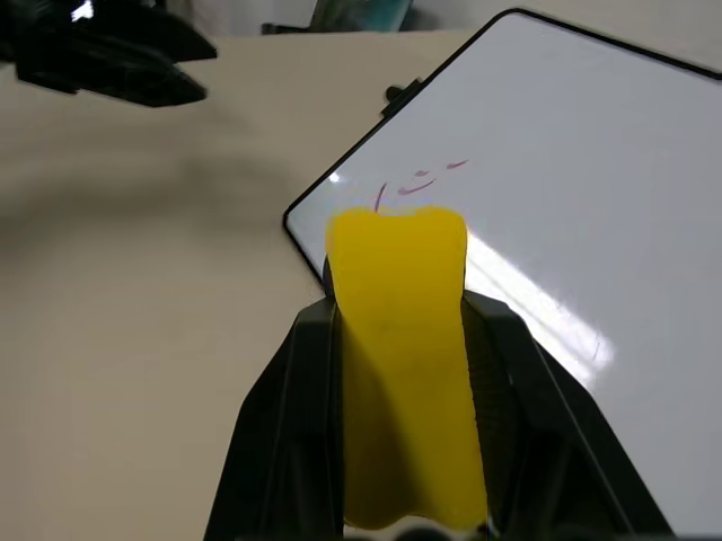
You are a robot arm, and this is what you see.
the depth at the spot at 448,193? around 0.225 m
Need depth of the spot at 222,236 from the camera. around 0.291 m
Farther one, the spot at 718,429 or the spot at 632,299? the spot at 632,299
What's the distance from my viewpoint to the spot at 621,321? around 0.169 m
